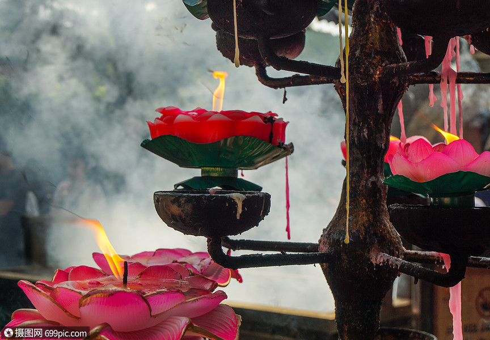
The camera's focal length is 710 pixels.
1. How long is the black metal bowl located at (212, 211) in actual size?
8.9 cm
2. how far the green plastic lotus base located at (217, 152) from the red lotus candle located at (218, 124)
2.6 cm
